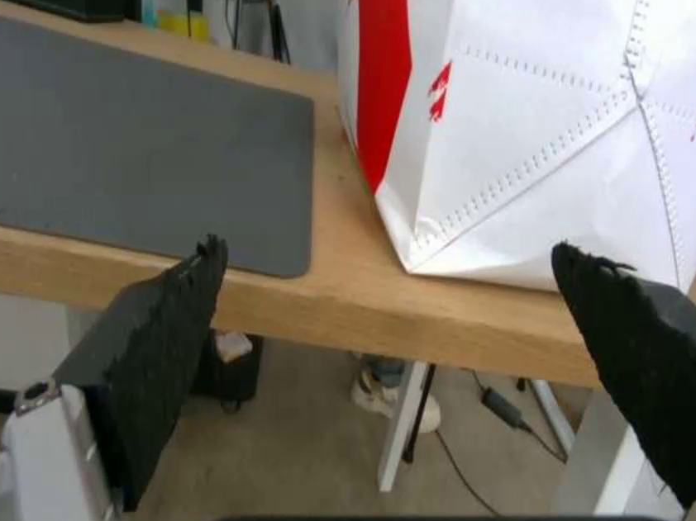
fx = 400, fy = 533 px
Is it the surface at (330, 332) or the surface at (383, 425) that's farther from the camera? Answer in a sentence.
The surface at (383, 425), it's more distant.
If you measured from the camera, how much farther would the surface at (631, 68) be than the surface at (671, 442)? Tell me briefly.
Roughly 0.110 m farther from the camera.
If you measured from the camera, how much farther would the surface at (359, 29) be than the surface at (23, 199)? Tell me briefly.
Around 0.061 m, I think.
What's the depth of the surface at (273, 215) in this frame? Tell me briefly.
Roughly 0.238 m from the viewpoint.
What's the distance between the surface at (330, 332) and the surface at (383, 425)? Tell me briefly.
Roughly 1.202 m in a straight line.
